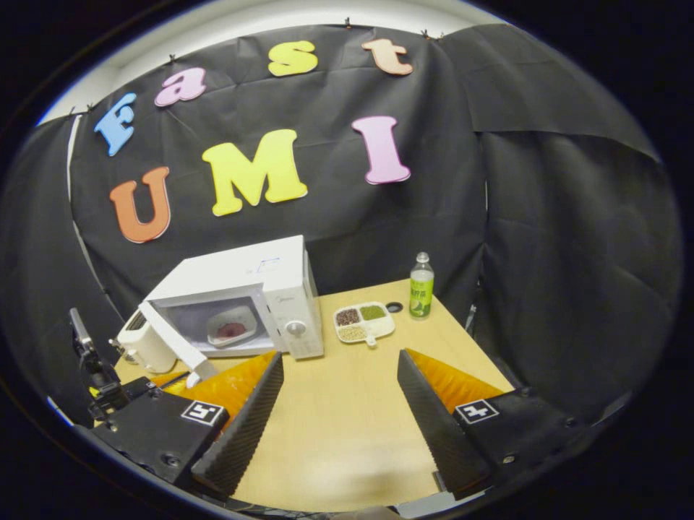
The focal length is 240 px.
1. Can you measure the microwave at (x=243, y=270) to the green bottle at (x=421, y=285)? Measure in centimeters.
Approx. 43.9 cm
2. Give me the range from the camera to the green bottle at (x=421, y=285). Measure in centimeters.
Approx. 56.3 cm
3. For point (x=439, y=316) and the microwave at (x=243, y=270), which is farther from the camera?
Point (x=439, y=316)
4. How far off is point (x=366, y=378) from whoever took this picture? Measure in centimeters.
Approx. 45.0 cm
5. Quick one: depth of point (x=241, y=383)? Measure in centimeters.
Approx. 9.2 cm
